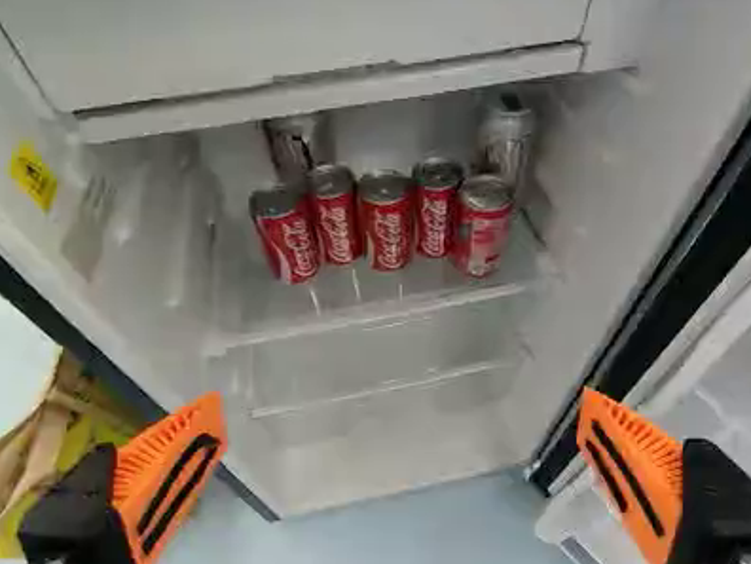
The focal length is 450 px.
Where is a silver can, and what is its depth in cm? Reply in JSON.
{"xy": [507, 122], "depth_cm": 44.2}
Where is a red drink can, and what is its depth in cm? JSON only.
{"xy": [440, 175], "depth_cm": 46.4}
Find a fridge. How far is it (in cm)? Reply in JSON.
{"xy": [48, 33], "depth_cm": 22.6}
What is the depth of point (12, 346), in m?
0.963
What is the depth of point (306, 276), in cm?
50.6
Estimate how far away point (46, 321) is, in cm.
27.8
